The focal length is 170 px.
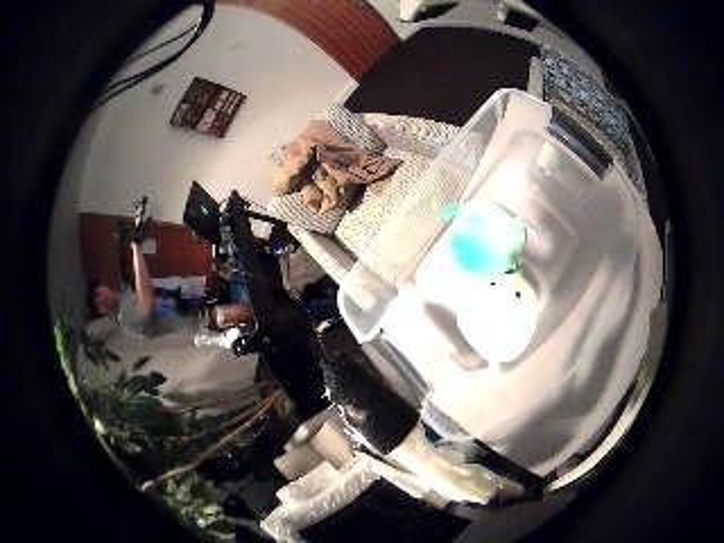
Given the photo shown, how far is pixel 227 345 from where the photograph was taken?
581 mm

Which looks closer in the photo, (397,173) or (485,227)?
(485,227)

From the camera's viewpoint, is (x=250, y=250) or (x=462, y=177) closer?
(x=462, y=177)

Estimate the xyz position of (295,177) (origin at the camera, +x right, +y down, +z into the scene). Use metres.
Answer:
(-0.259, -0.367, 0.624)

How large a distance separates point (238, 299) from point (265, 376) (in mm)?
964

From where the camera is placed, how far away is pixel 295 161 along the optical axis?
0.599 meters

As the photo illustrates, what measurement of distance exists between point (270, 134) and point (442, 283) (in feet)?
7.599

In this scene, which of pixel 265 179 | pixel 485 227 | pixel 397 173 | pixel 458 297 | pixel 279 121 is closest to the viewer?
pixel 485 227

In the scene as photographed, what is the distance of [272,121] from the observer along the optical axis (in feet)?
4.684

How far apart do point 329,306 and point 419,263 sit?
2.409 ft

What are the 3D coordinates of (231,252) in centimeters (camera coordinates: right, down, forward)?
(-60.7, -7.2, 69.9)

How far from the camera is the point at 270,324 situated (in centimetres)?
63.7

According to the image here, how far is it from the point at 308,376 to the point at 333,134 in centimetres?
173.3

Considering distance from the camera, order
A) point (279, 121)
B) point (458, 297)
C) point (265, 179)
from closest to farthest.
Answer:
point (458, 297) → point (279, 121) → point (265, 179)

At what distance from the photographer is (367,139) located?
750mm

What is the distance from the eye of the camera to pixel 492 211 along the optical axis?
0.201 meters

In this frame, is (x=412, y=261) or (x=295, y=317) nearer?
(x=412, y=261)

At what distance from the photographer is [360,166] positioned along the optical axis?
28.84 inches

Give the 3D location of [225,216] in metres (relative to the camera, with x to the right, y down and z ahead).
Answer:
(-0.815, -0.313, 0.849)

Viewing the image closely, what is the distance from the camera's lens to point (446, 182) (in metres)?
0.217

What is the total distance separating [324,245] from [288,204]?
0.875 feet

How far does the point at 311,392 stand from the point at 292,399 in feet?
0.607

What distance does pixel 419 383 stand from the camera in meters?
0.204
